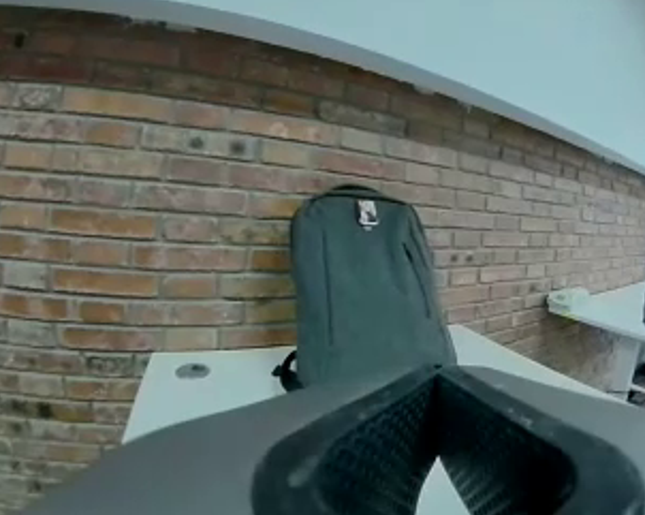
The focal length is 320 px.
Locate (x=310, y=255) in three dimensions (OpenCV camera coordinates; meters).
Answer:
(-0.022, -0.004, 0.604)

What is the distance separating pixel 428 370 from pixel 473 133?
92.7 centimetres

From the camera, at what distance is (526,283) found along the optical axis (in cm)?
99.0

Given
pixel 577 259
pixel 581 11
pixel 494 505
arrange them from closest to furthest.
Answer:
pixel 494 505
pixel 581 11
pixel 577 259

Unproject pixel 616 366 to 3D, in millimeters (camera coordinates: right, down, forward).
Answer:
(999, 443, 821)

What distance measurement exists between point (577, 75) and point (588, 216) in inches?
24.96

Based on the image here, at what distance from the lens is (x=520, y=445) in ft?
0.21

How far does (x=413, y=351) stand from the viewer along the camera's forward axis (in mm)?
545

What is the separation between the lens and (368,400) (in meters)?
0.09

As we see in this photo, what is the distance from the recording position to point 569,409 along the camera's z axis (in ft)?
0.22

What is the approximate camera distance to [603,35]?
761mm

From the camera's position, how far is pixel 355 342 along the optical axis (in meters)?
0.53

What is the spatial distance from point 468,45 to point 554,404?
2.739 feet

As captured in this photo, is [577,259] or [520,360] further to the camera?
[577,259]

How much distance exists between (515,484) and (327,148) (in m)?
0.74

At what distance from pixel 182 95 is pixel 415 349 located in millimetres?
678

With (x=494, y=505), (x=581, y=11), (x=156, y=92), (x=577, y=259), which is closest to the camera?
(x=494, y=505)

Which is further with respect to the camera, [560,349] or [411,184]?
[560,349]

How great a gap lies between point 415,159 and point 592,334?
51.45 inches

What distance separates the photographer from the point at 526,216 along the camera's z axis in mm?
943

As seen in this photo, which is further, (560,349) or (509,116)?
(560,349)

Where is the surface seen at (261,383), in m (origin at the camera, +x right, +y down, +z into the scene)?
(-0.120, 0.236, 0.622)

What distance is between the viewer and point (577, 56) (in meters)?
0.73
